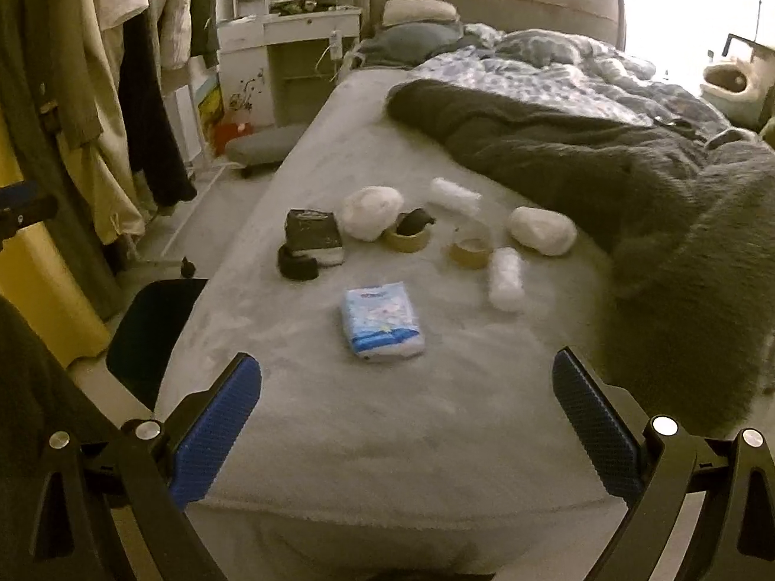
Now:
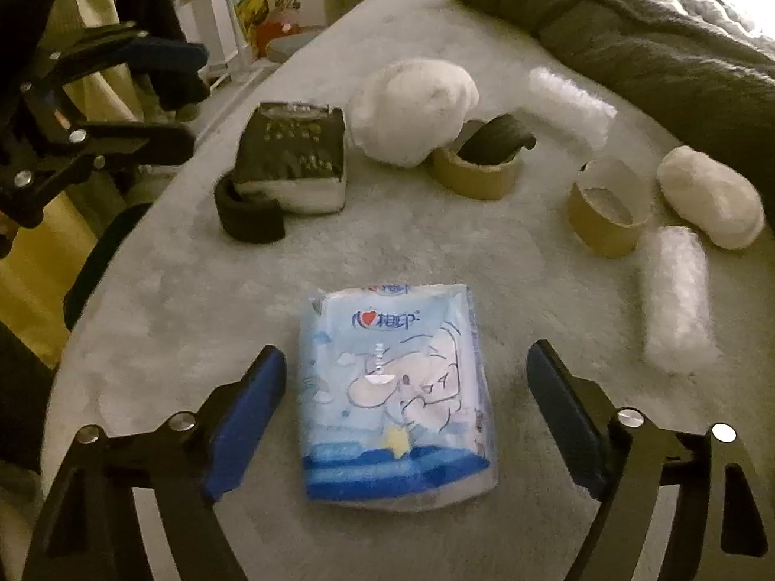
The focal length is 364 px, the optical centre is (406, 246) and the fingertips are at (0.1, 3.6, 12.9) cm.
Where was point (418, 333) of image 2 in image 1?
[386, 297]
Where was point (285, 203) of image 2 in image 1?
[318, 260]
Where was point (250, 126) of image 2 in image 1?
[289, 223]
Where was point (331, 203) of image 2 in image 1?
[339, 259]
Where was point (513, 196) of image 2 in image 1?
[424, 248]
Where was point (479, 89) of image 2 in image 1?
[405, 192]
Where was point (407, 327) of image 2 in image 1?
[382, 296]
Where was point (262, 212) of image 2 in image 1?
[307, 263]
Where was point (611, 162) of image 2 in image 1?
[473, 224]
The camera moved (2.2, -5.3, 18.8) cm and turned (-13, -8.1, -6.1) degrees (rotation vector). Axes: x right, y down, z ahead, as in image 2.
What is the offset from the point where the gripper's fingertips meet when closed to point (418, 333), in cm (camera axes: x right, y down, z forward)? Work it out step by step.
Match in image 1: (386, 297)
Lens distortion: small
Corrected for the turn = (386, 297) rotated by (13, 8.1, 6.1) degrees = (437, 214)
Parallax in y = 214 − 333 = -119 px
Pixels from centre = 214 − 246 = -32 px
Depth = (focal length × move down − pixels from centre × move ahead) ÷ parallax = (364 × (-5.3) − (-32) × 18.8) ÷ (-119) = (-1929.2 − (-601.6)) ÷ (-119) = -1327.6 ÷ (-119) = 11.2 cm
Right of the camera = (x − centre x) × depth ÷ focal length = (418 − 406) × 11.2 ÷ 364 = 0.4 cm
Down from the camera = (y − centre y) × depth ÷ focal length = (333 − 246) × 11.2 ÷ 364 = 2.7 cm
From the fingertips = (right, down, depth) − fingertips = (0.4, 2.7, 11.2) − (0.1, 3.6, 12.9) = (0.3, -0.9, -1.7) cm
Is that point where the fingertips would close? maybe
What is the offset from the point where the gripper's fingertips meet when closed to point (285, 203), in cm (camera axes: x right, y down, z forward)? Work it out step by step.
Match in image 1: (318, 260)
Lens distortion: small
Corrected for the turn = (318, 260) rotated by (13, 8.1, 6.1) degrees = (373, 171)
Parallax in x = 373 − 285 = 88 px
Pixels from centre = 373 − 406 = -33 px
Depth = (focal length × move right − pixels from centre × move ahead) ÷ parallax = (364 × 2.2 − (-33) × 18.8) ÷ 88 = (800.8 − (-620.4)) ÷ 88 = 1421.2 ÷ 88 = 16.2 cm
Right of the camera ≈ -5.6 cm
Down from the camera ≈ -2.0 cm
From the fingertips = (right, down, depth) − fingertips = (-5.6, -2.0, 16.2) − (0.1, 3.6, 12.9) = (-5.7, -5.6, 3.3) cm
Is that point where the fingertips would close? no
